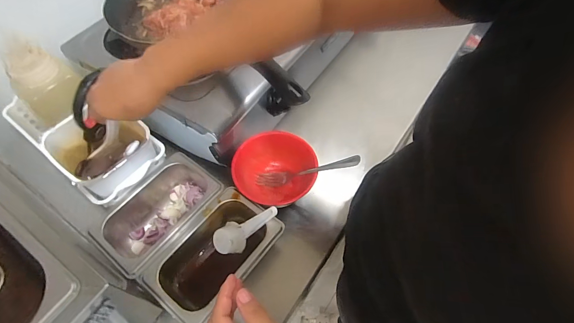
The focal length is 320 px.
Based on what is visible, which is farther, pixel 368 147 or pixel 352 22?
pixel 368 147

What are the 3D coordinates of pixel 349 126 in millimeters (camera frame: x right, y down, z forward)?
(117, -64, 607)

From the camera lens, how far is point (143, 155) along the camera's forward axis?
1.559ft

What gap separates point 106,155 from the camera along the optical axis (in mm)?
478

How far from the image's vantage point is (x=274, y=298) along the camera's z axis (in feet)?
2.358

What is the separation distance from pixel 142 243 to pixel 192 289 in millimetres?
101

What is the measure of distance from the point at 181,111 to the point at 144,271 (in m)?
0.222

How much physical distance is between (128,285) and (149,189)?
6.14 inches

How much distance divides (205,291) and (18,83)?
0.381 meters

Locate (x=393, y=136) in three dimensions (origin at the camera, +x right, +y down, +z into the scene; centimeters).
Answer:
(19.4, -4.4, 59.6)

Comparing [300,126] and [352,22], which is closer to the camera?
[352,22]

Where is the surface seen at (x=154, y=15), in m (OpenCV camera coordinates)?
(-0.211, -0.233, 0.516)

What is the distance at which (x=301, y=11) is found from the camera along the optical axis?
30.5 centimetres

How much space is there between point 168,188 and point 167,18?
26.7 centimetres

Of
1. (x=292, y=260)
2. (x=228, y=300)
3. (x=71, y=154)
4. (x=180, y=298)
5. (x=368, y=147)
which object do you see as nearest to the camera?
(x=228, y=300)

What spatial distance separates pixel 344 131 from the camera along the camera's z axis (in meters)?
0.611

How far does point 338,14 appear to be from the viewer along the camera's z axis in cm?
30.2

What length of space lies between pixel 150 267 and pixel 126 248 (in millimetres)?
88

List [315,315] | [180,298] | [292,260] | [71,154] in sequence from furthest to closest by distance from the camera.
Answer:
[315,315] → [292,260] → [71,154] → [180,298]

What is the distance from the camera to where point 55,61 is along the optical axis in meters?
0.443

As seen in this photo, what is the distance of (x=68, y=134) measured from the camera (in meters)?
0.496

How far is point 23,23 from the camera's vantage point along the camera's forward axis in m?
1.075

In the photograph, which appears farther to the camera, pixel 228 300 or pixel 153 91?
pixel 153 91
